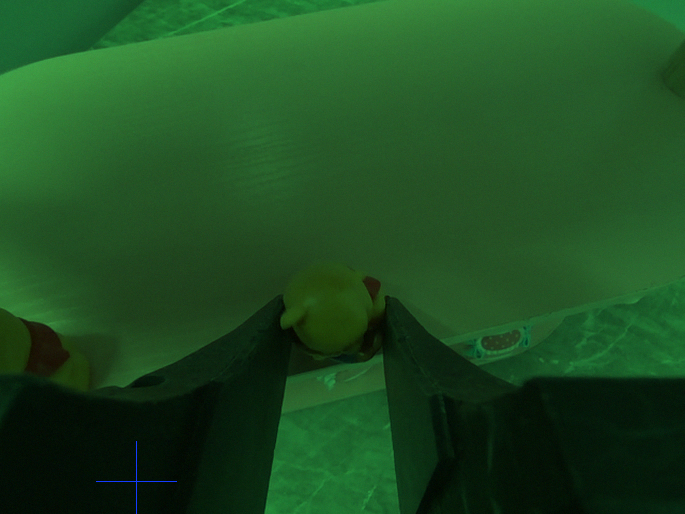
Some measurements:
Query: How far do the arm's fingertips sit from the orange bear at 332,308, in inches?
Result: 1.3 in
